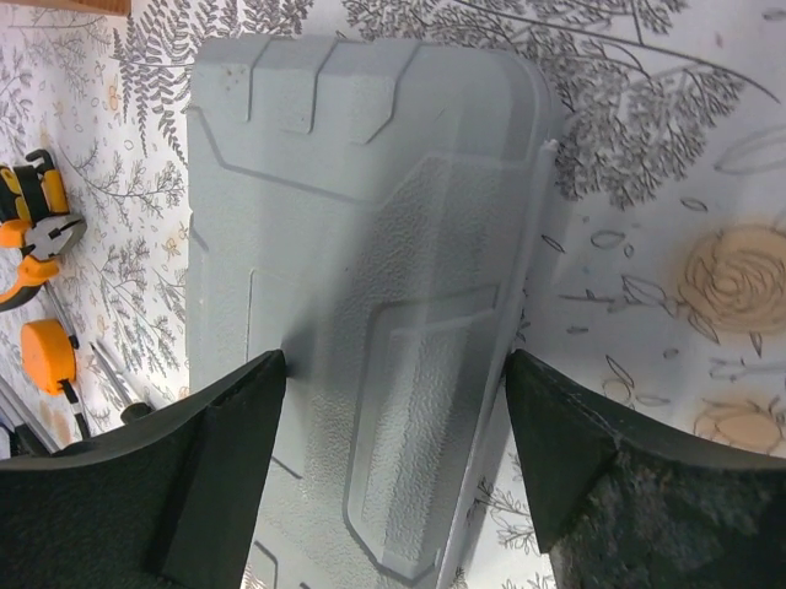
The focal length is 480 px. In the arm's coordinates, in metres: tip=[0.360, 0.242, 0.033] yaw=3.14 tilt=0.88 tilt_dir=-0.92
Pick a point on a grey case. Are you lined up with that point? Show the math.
Grey case: at (372, 178)
Spot straight below the gripper: (395, 360)
Offset right in the picture ≈ 0.009 m, ignoring height (the point only appears left of the landing spot because of the viewpoint)
Offset up in the picture ≈ 0.054 m
Picture right, in the arm's axes = (cos(yaw), sin(yaw)) = (cos(3.14), sin(3.14)) = (-1.000, 0.002)
Picture up, in the arm's axes = (-sin(yaw), cos(yaw)) = (-0.002, -1.000)
Move = offset right × picture right + offset up × picture up = 0.009 × (-1.000, 0.002) + 0.054 × (-0.002, -1.000) = (-0.009, -0.054) m
New position = tip + move = (0.360, 0.242) + (-0.009, -0.054) = (0.351, 0.188) m
Distance to move = √((-0.009)² + (-0.054)²) = 0.055 m
Lined up (within 0.02 m)? 0.055 ≥ 0.02, so no
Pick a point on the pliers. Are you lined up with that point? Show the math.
Pliers: at (42, 242)
Spot straight below the gripper: (395, 360)
Offset right in the picture ≈ -0.321 m
Offset up in the picture ≈ 0.019 m
Picture right, in the arm's axes = (cos(yaw), sin(yaw)) = (cos(3.14), sin(3.14)) = (-1.000, 0.002)
Picture up, in the arm's axes = (-sin(yaw), cos(yaw)) = (-0.002, -1.000)
Move = offset right × picture right + offset up × picture up = -0.321 × (-1.000, 0.002) + 0.019 × (-0.002, -1.000) = (0.321, -0.020) m
New position = tip + move = (0.360, 0.242) + (0.321, -0.020) = (0.681, 0.222) m
Distance to move = √(0.321² + (-0.020)²) = 0.322 m
Lined up (within 0.02 m)? 0.322 ≥ 0.02, so no
